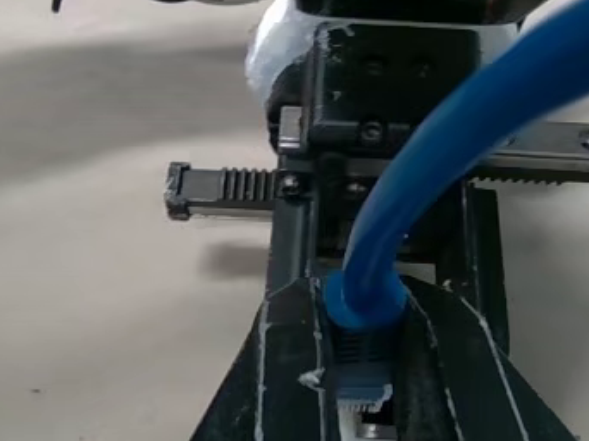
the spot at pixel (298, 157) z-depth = 134 mm
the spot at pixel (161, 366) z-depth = 154 mm
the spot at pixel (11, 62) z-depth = 248 mm
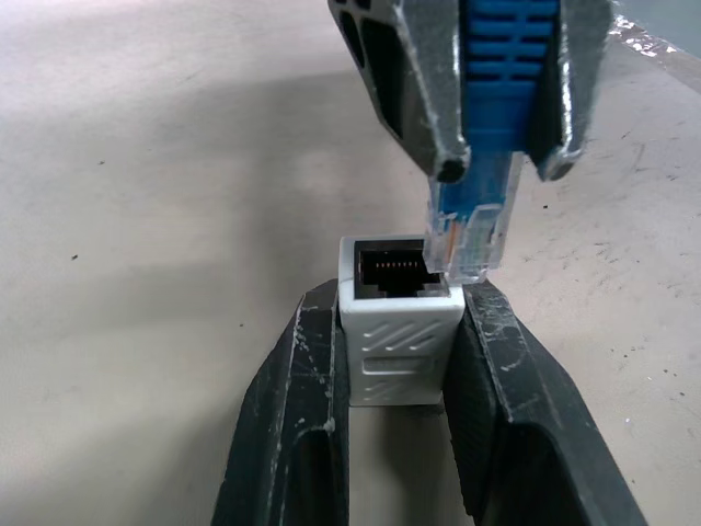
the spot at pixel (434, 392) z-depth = 86 mm
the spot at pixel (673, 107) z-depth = 157 mm
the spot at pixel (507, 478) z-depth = 62 mm
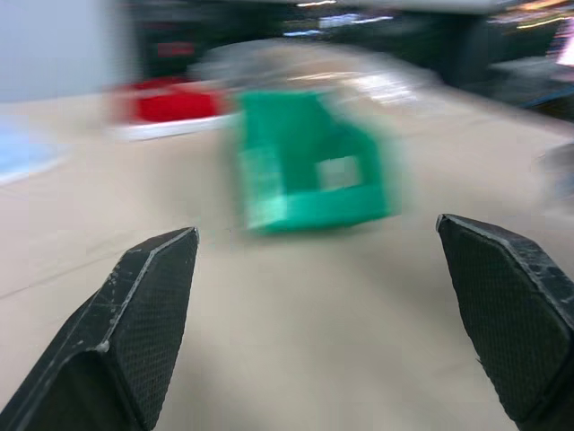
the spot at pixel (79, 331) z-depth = 57 mm
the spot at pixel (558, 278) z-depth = 64 mm
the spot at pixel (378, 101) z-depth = 572 mm
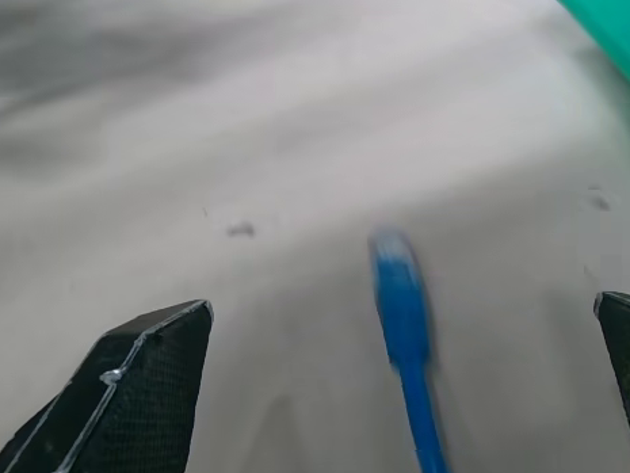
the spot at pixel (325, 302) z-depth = 135 mm
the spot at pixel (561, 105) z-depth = 189 mm
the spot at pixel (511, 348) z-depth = 118 mm
